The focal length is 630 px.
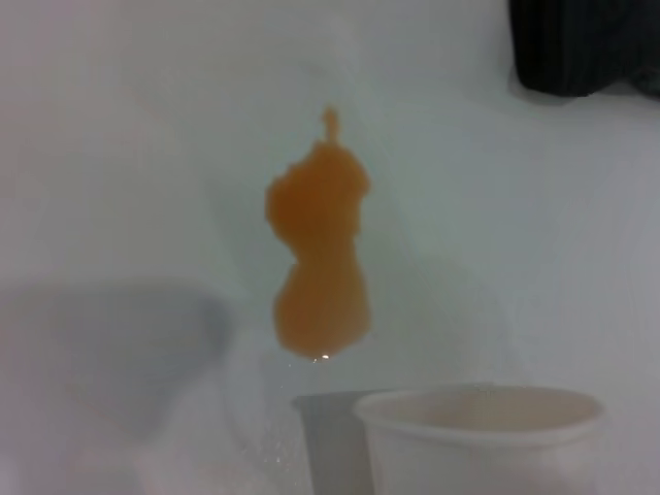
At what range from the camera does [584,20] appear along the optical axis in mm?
255

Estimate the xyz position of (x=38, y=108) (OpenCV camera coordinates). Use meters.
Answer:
(-0.095, -0.047, 0.212)

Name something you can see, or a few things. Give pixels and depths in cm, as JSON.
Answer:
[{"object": "puddle", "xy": [321, 249], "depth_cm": 22.2}]

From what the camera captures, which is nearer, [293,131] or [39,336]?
[39,336]

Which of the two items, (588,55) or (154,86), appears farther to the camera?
(588,55)

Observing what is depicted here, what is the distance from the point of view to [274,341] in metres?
0.21

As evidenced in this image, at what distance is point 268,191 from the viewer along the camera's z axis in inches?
8.79

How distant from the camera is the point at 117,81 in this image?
22.0 centimetres

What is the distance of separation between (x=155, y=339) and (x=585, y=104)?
0.20 meters

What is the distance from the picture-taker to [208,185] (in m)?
0.22

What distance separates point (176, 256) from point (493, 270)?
0.12 meters

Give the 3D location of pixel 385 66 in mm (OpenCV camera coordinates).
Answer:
(24, -72, 247)

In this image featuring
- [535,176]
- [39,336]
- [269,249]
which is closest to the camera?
[39,336]

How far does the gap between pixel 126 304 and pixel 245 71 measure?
95 millimetres

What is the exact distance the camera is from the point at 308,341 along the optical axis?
0.699 feet

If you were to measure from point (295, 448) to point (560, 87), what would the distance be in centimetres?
17.3

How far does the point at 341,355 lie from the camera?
215 millimetres

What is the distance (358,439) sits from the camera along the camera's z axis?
8.28 inches
